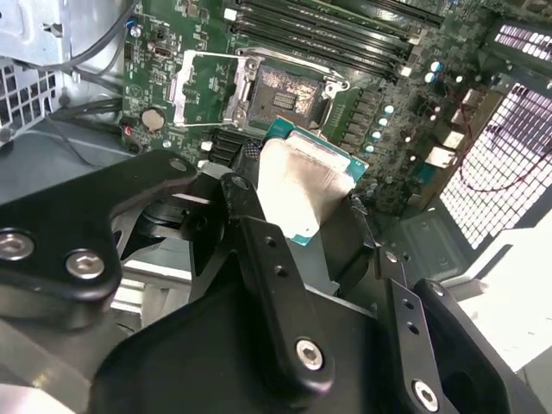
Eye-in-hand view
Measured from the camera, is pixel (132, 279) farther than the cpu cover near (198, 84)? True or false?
False.
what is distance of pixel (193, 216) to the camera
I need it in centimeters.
10.7 cm.
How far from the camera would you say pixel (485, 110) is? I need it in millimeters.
284 mm.
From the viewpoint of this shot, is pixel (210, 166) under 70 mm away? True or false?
False.
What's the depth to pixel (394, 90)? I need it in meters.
0.303 m.
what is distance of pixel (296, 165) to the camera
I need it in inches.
5.5 in.
